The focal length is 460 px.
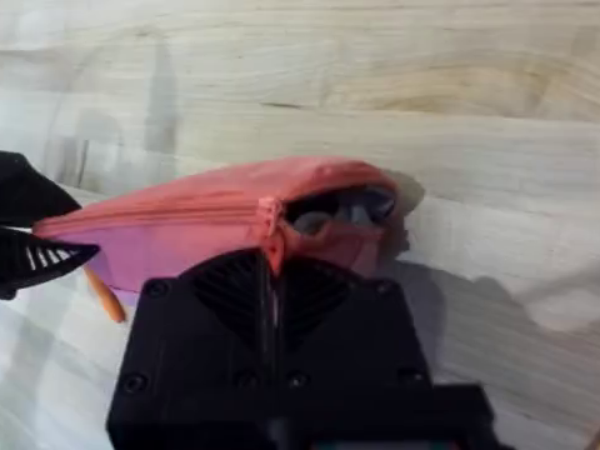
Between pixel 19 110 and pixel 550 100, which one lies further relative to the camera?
pixel 19 110

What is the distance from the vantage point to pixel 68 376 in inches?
15.43

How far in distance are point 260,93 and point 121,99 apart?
0.155 metres

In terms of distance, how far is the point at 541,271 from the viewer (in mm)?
223

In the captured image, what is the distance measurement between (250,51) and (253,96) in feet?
0.114

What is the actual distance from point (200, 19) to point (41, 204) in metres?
0.190

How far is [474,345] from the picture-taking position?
0.234m

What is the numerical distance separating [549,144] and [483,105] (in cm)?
3.8

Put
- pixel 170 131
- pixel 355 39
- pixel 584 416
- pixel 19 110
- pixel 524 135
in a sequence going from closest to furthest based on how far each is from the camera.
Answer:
pixel 584 416, pixel 524 135, pixel 355 39, pixel 170 131, pixel 19 110

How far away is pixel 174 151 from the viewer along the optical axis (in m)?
0.357

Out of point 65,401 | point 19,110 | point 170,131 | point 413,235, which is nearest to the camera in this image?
point 413,235

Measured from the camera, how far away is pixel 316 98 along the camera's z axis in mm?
296

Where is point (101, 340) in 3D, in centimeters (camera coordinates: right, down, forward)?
(-16.6, 9.7, 37.4)

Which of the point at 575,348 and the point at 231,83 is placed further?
the point at 231,83

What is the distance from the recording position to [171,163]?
35.7 cm

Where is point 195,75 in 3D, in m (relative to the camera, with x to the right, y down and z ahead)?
(-0.082, -0.118, 0.354)

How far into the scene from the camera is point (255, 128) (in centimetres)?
31.8

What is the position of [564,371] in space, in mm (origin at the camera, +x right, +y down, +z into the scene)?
(118, 66, 214)

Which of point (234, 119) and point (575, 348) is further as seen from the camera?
point (234, 119)

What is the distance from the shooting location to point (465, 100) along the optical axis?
0.249 meters

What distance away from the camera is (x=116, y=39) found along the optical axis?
414mm

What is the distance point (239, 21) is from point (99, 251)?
19.6 centimetres

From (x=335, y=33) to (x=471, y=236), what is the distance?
6.08 inches
